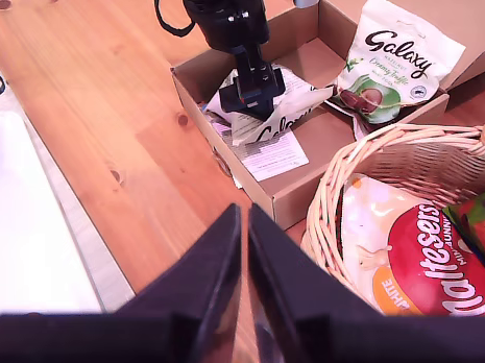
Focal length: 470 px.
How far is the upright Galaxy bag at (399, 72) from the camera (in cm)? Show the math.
Physical size ~ 10.2 cm
Opposite edges: (353, 42), (433, 95)
Size in the image = sqrt((433 - 353)**2 + (95 - 42)**2) = 96 px
Depth = focal length * physical size / size in the image = 470 * 10.2 / 96 = 49.9 cm
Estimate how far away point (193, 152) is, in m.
0.52
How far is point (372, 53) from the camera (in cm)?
49.0
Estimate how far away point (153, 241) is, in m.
0.46
